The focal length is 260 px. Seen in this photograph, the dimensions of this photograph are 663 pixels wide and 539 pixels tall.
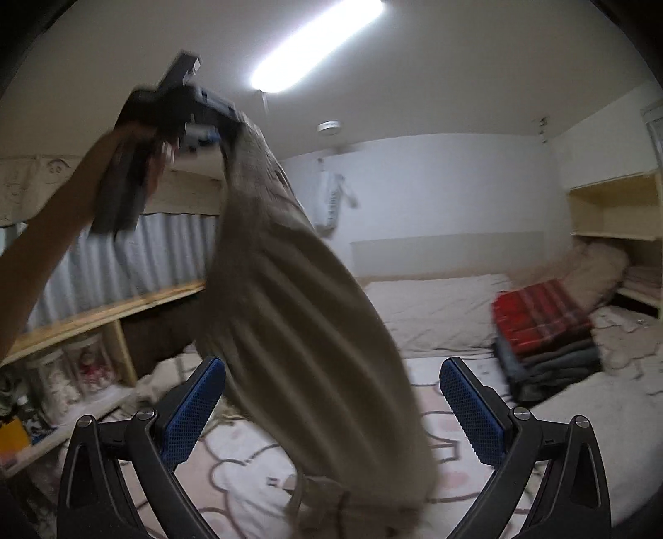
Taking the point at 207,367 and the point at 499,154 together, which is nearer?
the point at 207,367

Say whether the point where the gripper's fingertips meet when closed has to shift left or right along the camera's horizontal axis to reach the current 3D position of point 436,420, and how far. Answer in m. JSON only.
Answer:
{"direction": "right", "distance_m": 0.235}

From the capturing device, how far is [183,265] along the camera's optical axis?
3.965 feet

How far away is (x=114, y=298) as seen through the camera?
77.9 cm

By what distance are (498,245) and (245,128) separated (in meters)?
1.388

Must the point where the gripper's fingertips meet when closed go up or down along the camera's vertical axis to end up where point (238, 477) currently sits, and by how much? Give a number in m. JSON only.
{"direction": "down", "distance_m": 0.344}

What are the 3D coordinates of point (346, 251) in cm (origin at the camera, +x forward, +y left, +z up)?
(138.8, -6.8, 17.8)

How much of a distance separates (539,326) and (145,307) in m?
1.147

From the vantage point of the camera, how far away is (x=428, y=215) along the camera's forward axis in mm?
1252

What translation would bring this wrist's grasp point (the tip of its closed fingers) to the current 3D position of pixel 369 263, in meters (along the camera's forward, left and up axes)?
(1.240, -0.189, 0.150)

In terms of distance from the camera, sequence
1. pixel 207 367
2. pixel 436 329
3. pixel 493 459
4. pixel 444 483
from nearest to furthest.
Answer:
pixel 493 459
pixel 207 367
pixel 444 483
pixel 436 329

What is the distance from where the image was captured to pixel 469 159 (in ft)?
3.724

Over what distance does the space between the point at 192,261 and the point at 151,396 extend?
94.5 centimetres

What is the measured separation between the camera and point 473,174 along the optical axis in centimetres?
114.7

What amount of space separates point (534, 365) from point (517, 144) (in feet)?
4.310

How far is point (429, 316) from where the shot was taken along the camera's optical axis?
902 millimetres

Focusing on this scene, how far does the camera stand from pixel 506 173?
1091 mm

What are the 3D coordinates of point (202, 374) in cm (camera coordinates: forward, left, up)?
(8.9, 5.4, -3.7)

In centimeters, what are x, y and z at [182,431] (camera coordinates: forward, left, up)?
(6.5, 5.2, -5.0)

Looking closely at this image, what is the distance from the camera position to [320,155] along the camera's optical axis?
51.73 inches

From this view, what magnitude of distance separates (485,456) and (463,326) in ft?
2.850

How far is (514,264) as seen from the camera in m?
1.162

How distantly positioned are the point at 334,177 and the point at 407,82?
25.17 inches

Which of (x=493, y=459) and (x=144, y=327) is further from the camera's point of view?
(x=144, y=327)

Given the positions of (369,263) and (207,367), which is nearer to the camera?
(207,367)

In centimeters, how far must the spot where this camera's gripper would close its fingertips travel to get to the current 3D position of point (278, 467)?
45.1

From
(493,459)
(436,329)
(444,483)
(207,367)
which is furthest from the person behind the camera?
(436,329)
